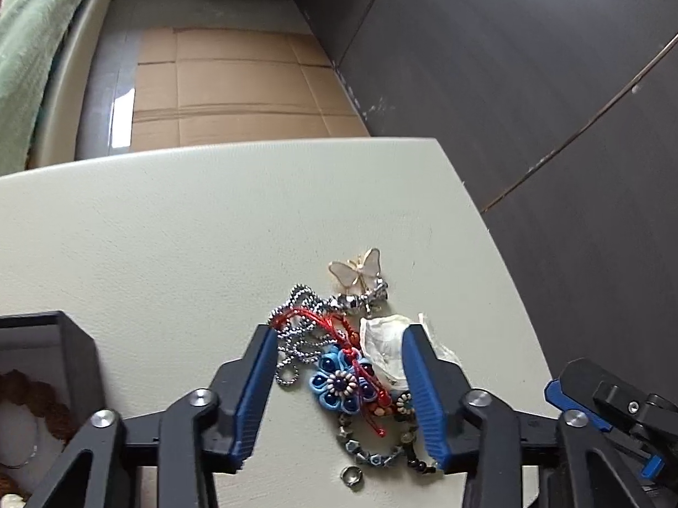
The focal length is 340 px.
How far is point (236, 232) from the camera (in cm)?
21.6
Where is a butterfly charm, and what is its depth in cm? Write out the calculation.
Location: (357, 275)
Opposite edges: (354, 260), (365, 292)
Size in pixels = sqrt((365 - 354)^2 + (292 - 260)^2) = 34 px
Real size ≈ 2.3 cm
Depth = focal length * real size / size in pixels = 340 * 2.3 / 34 = 23.0 cm
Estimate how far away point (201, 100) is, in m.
0.839
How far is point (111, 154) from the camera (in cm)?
66.4
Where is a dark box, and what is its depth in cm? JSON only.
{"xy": [63, 368], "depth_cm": 10.3}
